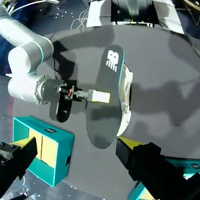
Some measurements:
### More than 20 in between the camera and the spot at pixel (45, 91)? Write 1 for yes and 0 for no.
0

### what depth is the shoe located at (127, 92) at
15.1 in

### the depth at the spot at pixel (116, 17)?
31.1 in

